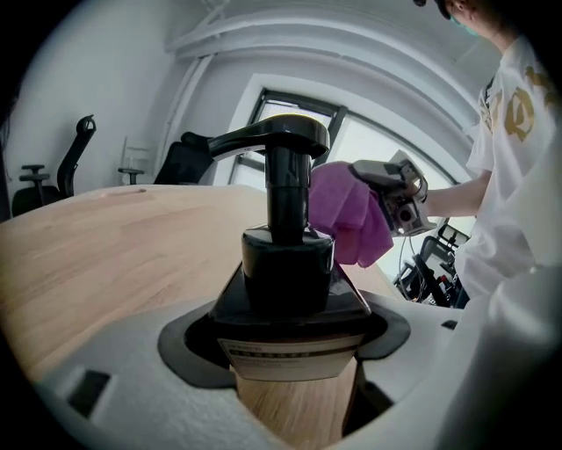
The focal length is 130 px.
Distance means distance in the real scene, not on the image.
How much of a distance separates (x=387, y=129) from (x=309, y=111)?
2.769 ft

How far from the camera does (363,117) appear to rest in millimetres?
1022

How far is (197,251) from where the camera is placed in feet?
0.566

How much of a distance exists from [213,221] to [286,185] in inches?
9.33

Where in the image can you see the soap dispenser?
(286, 256)

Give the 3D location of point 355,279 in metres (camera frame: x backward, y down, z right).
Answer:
(-0.258, 0.118, 0.149)

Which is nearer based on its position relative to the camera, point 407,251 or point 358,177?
point 358,177

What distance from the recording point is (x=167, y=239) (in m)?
0.162

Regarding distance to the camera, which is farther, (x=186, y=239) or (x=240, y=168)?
(x=240, y=168)

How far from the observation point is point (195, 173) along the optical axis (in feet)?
3.394

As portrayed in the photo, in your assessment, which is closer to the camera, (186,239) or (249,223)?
(186,239)

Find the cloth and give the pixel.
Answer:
[352,215]

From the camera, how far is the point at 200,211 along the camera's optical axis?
0.284 m

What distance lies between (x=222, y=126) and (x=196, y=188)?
43.72 inches

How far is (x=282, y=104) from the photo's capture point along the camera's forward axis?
1.151m

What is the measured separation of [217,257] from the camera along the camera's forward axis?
0.182m

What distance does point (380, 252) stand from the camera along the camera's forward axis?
16.6 cm

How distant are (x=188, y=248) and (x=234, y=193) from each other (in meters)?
0.411

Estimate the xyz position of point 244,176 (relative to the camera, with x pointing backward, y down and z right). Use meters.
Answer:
(-1.487, -0.588, -0.497)
